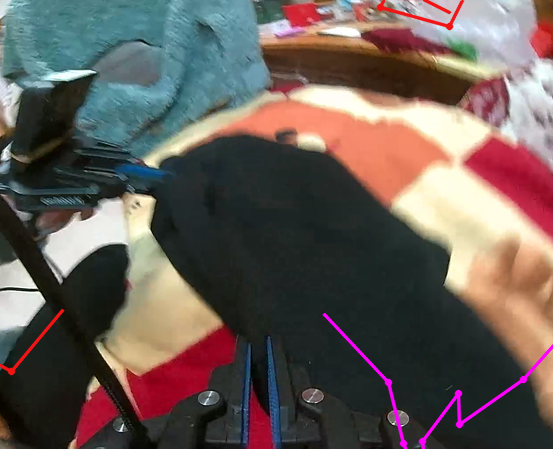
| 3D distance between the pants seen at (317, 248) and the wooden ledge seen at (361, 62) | 82 cm |
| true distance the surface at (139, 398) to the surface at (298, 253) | 16 cm |
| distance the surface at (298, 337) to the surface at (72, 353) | 23 cm |
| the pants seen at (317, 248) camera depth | 18 cm |
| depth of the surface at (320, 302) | 16 cm |
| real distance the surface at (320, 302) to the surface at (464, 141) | 25 cm |
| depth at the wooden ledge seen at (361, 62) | 74 cm |
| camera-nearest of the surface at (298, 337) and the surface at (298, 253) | The surface at (298, 337) |
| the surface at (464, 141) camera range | 24 cm |
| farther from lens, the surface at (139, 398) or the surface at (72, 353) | The surface at (72, 353) |
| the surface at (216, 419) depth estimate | 6 cm |
